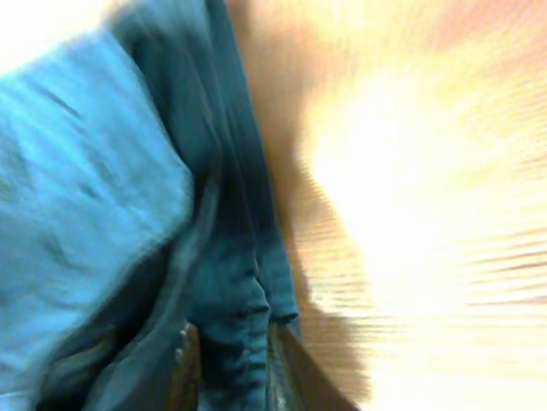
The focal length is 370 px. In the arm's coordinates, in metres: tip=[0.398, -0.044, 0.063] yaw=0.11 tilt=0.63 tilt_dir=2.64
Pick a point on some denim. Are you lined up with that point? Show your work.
Denim: pixel (112, 232)
Where the gripper would land if lowered vertically: (334, 270)
Offset right in the picture ≈ -0.129 m
Offset up in the picture ≈ 0.007 m
Picture right, in the arm's axes = (cos(yaw), sin(yaw)) = (cos(0.11), sin(0.11)) = (0.994, 0.110)
Picture up, in the arm's axes = (-sin(yaw), cos(yaw)) = (-0.110, 0.994)
Move = offset right × picture right + offset up × picture up = -0.129 × (0.994, 0.110) + 0.007 × (-0.110, 0.994) = (-0.129, -0.007) m
New position = tip + move = (0.398, -0.044) + (-0.129, -0.007) = (0.269, -0.051) m
Distance to move = √((-0.129)² + (-0.007)²) = 0.129 m
Lined up (within 0.02 m)? 0.129 ≥ 0.02, so no
